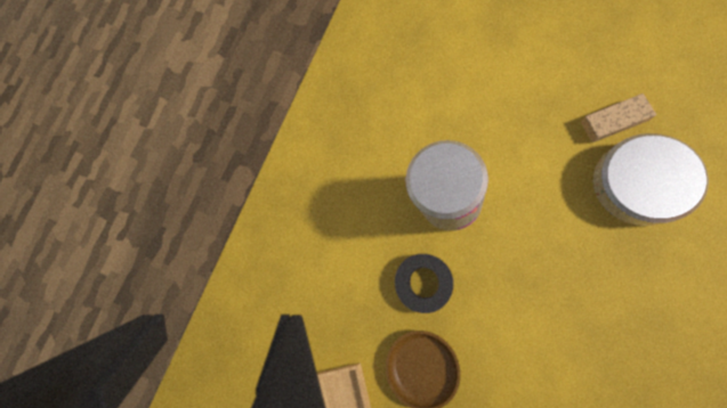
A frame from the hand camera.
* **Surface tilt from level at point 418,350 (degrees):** 0 deg
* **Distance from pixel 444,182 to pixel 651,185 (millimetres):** 201 millimetres
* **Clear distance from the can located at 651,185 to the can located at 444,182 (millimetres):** 109 millimetres
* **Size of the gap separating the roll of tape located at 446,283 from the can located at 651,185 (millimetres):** 164 millimetres
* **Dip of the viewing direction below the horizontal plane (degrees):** 73 deg
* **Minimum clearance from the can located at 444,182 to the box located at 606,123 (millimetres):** 124 millimetres
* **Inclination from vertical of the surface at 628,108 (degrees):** 90 deg
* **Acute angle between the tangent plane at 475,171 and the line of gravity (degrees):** 89 deg
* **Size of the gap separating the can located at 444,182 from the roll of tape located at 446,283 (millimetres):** 30 millimetres
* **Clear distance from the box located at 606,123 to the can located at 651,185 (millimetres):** 13 millimetres
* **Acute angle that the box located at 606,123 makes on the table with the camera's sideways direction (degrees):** 20 deg
